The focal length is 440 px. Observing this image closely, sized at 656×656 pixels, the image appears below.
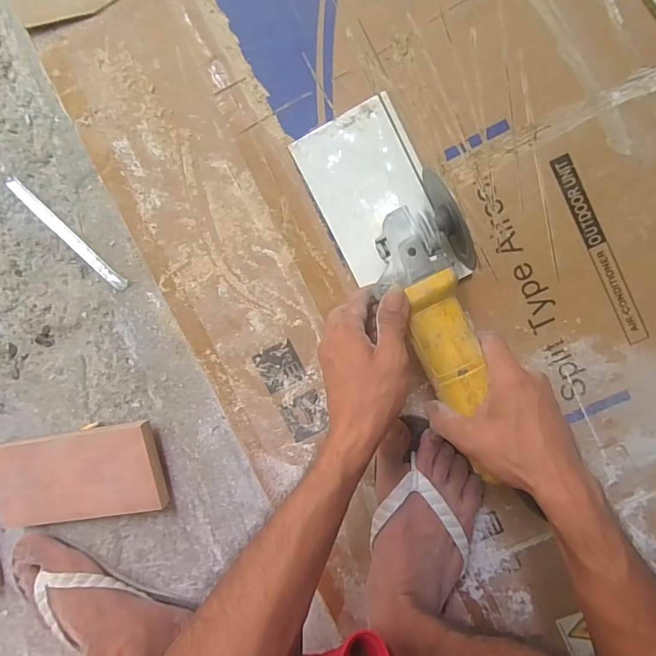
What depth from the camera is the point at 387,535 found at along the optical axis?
0.432 metres

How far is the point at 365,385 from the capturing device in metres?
0.344

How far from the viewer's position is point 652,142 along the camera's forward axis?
41.9cm

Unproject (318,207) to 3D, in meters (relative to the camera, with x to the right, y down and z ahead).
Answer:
(-0.010, -0.125, 0.453)

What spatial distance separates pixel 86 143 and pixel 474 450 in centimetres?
49.7

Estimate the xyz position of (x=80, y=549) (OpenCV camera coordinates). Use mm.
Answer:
(-298, 267, 529)

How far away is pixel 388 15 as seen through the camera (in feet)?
1.411

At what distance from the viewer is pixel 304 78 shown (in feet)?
1.462

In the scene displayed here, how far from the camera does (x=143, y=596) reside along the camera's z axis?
1.685ft

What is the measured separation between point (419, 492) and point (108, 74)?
1.767 ft

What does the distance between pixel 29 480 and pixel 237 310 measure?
315 mm

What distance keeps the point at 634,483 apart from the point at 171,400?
1.689ft

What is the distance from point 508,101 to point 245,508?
523mm

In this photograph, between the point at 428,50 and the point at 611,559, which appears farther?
the point at 428,50

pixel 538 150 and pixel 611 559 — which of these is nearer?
pixel 611 559

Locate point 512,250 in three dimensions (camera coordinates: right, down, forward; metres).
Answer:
(0.188, -0.079, 0.447)

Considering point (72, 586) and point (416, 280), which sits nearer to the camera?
point (416, 280)

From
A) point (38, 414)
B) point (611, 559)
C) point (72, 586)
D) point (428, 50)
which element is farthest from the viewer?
point (38, 414)

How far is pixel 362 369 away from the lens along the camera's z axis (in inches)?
13.77

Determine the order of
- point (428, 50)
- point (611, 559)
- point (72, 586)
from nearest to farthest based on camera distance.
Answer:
1. point (611, 559)
2. point (428, 50)
3. point (72, 586)

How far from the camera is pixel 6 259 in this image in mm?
519

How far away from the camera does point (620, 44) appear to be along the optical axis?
41.3 centimetres

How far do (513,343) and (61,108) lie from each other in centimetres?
54.5
